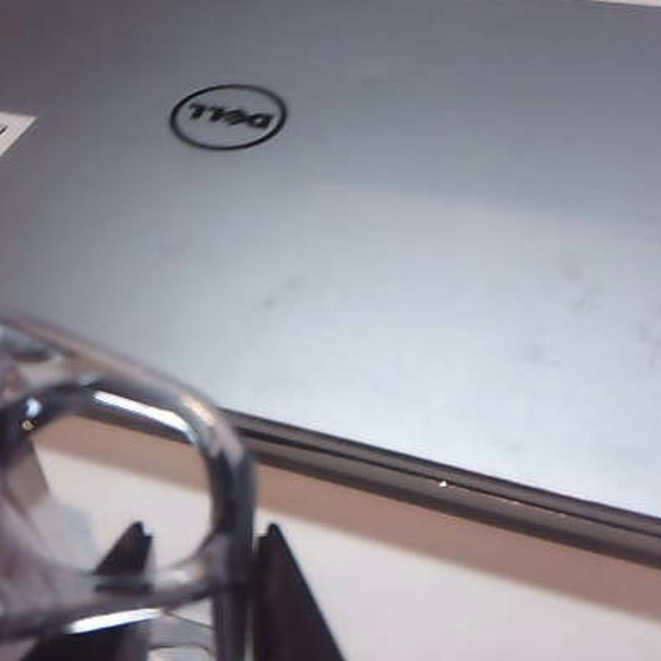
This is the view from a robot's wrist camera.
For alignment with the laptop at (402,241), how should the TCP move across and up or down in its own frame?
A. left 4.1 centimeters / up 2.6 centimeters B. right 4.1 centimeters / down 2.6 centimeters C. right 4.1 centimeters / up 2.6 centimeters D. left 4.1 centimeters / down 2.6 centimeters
B.

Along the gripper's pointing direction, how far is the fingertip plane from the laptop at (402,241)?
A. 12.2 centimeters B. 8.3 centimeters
A.

